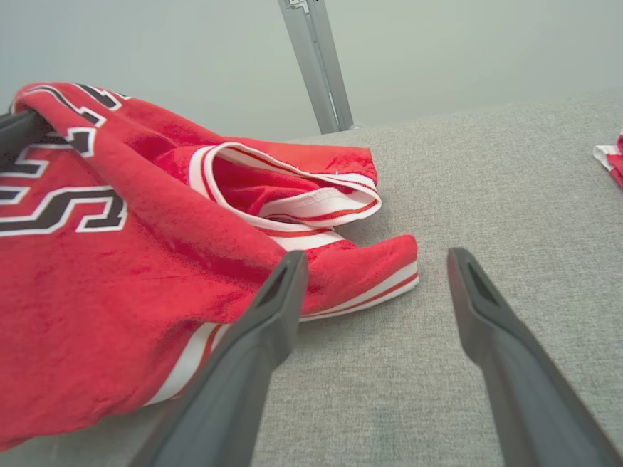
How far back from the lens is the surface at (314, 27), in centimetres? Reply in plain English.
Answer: The estimated depth of the surface at (314, 27) from the camera is 61.0 centimetres.
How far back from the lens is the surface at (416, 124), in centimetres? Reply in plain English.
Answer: The estimated depth of the surface at (416, 124) from the camera is 35.9 centimetres.
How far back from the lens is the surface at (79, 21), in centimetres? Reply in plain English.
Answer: The estimated depth of the surface at (79, 21) from the camera is 69.1 centimetres.
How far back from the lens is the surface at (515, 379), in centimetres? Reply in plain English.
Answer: The estimated depth of the surface at (515, 379) from the camera is 6.4 centimetres.
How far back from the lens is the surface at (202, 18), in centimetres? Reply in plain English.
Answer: The estimated depth of the surface at (202, 18) from the camera is 63.8 centimetres.
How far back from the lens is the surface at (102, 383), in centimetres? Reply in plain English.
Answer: The estimated depth of the surface at (102, 383) from the camera is 15.9 centimetres.
